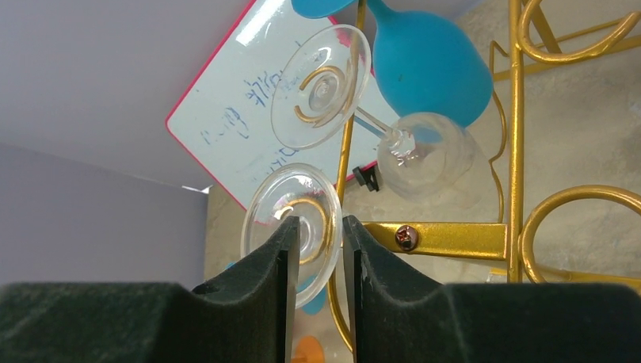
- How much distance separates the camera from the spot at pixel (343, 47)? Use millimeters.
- About 173 millimeters
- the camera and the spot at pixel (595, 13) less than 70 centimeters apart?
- Yep
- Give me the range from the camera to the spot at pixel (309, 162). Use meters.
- About 0.601 meters
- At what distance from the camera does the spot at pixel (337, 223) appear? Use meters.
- About 0.148 meters
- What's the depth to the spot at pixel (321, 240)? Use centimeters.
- About 15.0 centimeters
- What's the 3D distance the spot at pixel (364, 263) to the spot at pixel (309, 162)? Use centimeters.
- About 51.3 centimeters
